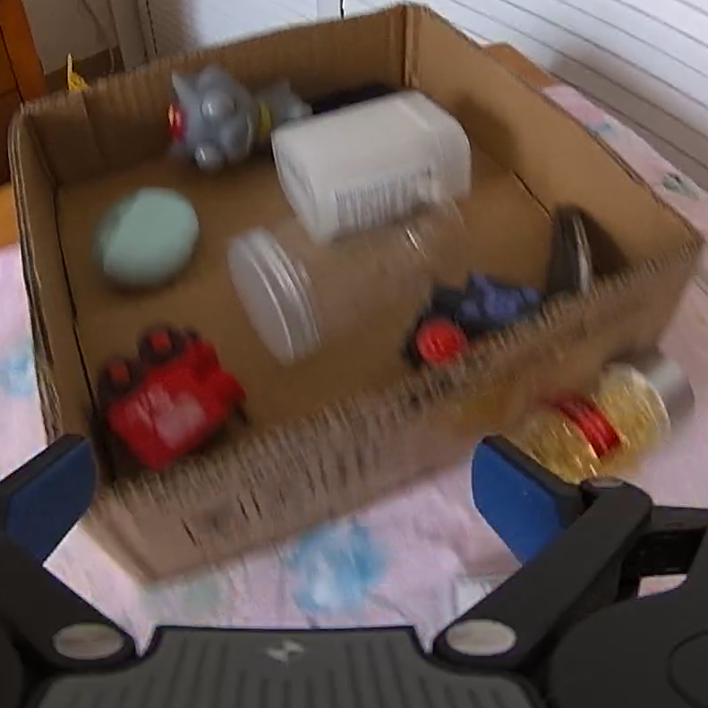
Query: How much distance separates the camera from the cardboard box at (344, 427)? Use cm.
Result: About 19.5 cm
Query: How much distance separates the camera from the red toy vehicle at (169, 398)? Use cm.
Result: About 24.0 cm
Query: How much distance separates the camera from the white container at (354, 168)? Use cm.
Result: About 30.1 cm
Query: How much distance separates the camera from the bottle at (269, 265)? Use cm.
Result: About 24.9 cm
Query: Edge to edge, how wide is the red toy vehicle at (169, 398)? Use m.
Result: About 0.050 m
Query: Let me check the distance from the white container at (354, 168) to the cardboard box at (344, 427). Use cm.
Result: About 14.3 cm
